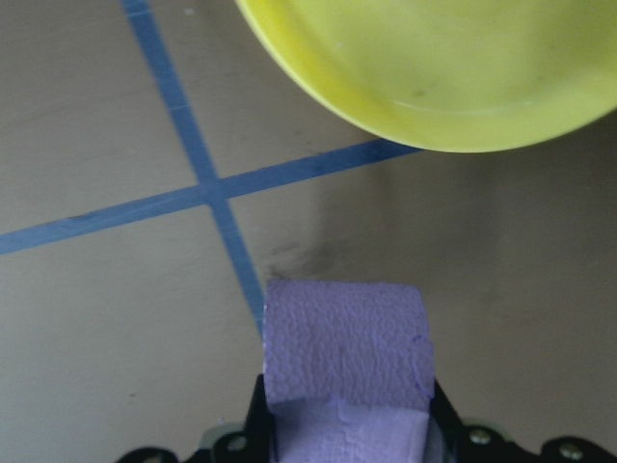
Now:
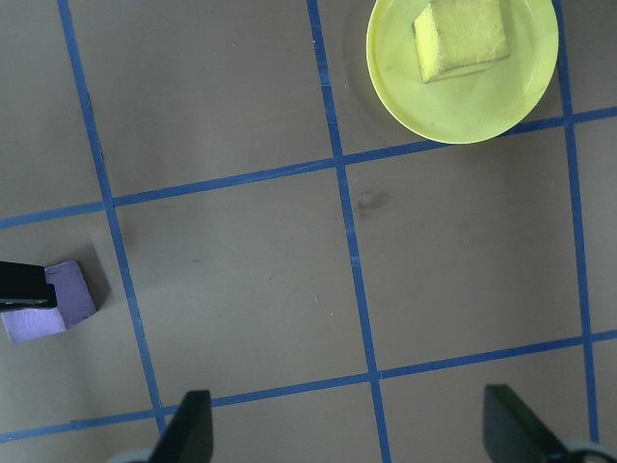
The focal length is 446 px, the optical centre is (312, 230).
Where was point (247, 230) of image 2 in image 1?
[62, 327]
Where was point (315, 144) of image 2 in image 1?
[156, 159]
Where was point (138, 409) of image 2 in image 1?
out of view
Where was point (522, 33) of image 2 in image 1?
out of view
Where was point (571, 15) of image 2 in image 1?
out of view
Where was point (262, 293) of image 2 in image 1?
[122, 417]
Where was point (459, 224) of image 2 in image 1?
[479, 293]
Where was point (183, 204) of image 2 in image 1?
out of view
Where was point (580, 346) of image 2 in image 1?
out of view
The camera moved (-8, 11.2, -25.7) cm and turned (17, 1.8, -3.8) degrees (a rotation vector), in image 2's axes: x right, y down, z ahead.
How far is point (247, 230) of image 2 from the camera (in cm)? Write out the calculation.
Match in image 1: (62, 327)
Lens distortion: small
Without the rotation = (62, 327) rotated by (-17, -1.8, 3.8) degrees = (1, 463)
Parallax in x = 1 − 247 = -246 px
Pixels from centre = 1 − 312 = -311 px
Depth = (focal length × move right − pixels from centre × move ahead) ÷ parallax = (446 × (-8) − (-311) × (-25.7)) ÷ (-246) = (-3568 − 7992.7) ÷ (-246) = -11560.7 ÷ (-246) = 47.0 cm
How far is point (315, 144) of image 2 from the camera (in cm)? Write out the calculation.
Match in image 1: (156, 159)
Lens distortion: small
Without the rotation = (156, 159) rotated by (-17, -1.8, 3.8) degrees = (142, 281)
Parallax in x = 142 − 315 = -173 px
Pixels from centre = 142 − 312 = -170 px
Depth = (focal length × move right − pixels from centre × move ahead) ÷ parallax = (446 × (-8) − (-170) × (-25.7)) ÷ (-173) = (-3568 − 4369) ÷ (-173) = -7937 ÷ (-173) = 45.9 cm
